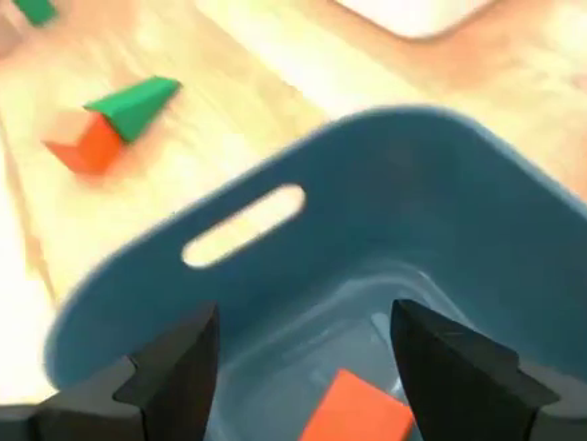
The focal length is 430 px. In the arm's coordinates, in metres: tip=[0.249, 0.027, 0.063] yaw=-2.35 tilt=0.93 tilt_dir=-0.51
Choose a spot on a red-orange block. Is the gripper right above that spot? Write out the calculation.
Red-orange block: pixel (359, 426)
Spot straight below the gripper: (343, 367)
Gap right in the picture ~ 0.003 m
Gap up in the picture ~ -0.019 m
Picture right, in the arm's axes = (cos(yaw), sin(yaw)) = (cos(-2.35), sin(-2.35)) = (-0.703, -0.711)
Picture up, in the arm's axes = (-sin(yaw), cos(yaw)) = (0.711, -0.703)
Move = gap right * picture right + gap up * picture up = 0.003 * (-0.703, -0.711) + (-0.019) * (0.711, -0.703) = (-0.016, 0.011) m
Target = tip + move = (0.249, 0.027) + (-0.016, 0.011) = (0.233, 0.038) m
Length of the move = sqrt((-0.016)**2 + 0.011**2) = 0.019 m
Lined up (within 0.02 m)? 0.019 < 0.02, so yes
